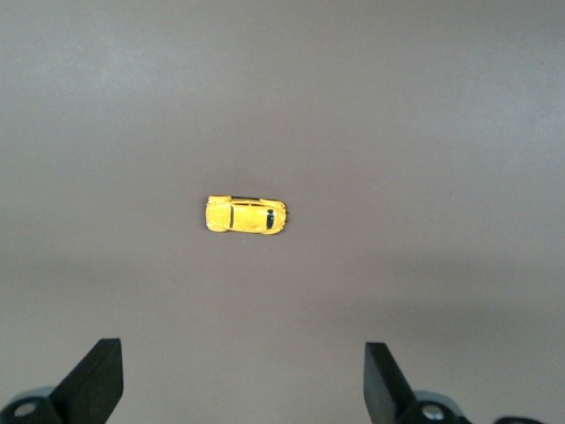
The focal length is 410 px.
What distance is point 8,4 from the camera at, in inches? 20.6 inches
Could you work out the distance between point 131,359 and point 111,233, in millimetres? 190 millimetres
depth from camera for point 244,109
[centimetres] 54.2 centimetres
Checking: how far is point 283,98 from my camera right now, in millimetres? 538 millimetres
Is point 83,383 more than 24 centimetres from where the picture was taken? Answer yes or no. no
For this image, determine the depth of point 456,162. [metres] 0.548 metres
